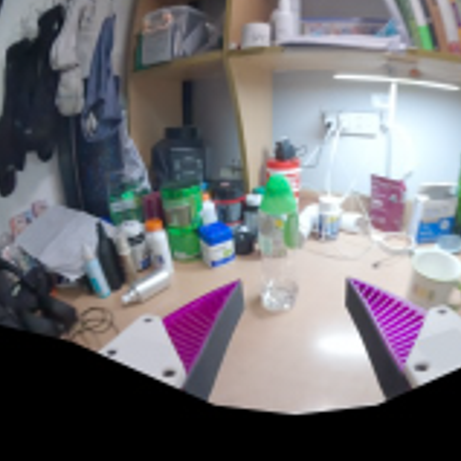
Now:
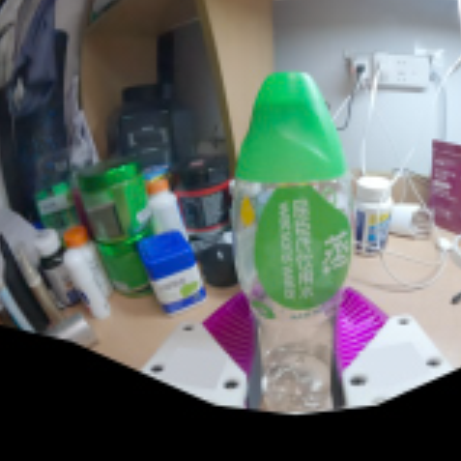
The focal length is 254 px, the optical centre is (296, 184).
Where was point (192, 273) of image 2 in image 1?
[230, 244]
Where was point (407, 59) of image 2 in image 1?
[363, 115]
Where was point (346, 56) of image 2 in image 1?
[322, 111]
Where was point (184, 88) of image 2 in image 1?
[201, 123]
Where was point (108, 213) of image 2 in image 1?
[184, 210]
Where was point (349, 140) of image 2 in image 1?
[318, 173]
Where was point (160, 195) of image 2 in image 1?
[205, 202]
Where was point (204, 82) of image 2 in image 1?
[218, 121]
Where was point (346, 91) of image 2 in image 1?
[320, 136]
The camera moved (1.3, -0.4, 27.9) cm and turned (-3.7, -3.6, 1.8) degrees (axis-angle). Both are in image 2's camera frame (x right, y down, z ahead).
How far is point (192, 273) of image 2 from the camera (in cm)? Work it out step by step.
Same point in image 1: (230, 244)
Lens distortion: too large to triangulate
Depth ~ 25.8 cm
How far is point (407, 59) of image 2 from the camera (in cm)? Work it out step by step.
Same point in image 1: (363, 115)
Lens distortion: too large to triangulate
Depth ~ 48.7 cm
